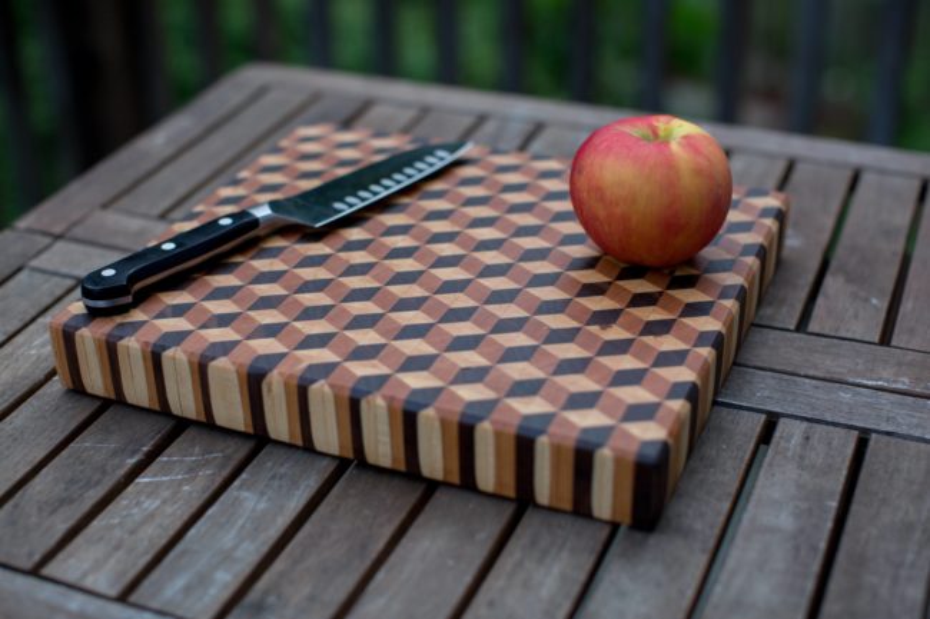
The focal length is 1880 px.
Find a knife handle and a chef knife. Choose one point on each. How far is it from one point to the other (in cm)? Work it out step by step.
Knife handle: pixel (163, 262), depth ≈ 95.4 cm
Chef knife: pixel (261, 222), depth ≈ 100.1 cm
Difference in the image plane ≈ 5.0 cm
Depth difference = 100.1 - 95.4 = 4.7 cm
Distance = √(difference in the image plane² + depth difference²) = √(5.0² + 4.7²) = 6.9 cm
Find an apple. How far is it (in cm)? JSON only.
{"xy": [651, 189], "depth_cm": 94.4}
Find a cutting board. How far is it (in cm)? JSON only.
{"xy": [445, 330], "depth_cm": 91.7}
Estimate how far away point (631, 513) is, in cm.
85.1
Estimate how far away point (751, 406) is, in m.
0.94
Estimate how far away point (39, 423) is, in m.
0.93
